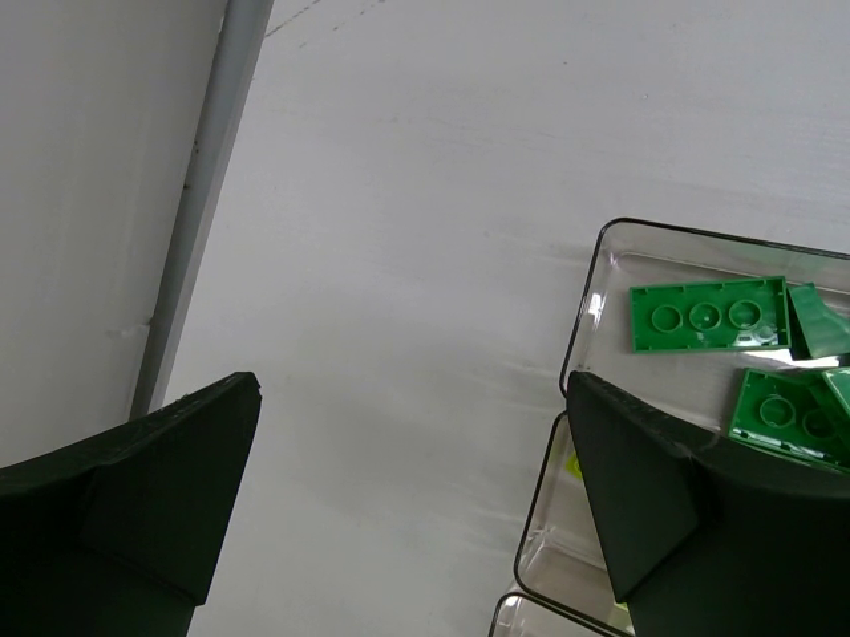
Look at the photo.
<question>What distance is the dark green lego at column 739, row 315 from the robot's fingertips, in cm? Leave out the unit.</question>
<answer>16.5</answer>
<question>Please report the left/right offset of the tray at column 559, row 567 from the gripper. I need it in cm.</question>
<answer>7.0 right</answer>
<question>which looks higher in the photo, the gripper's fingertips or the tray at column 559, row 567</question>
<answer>the gripper's fingertips</answer>
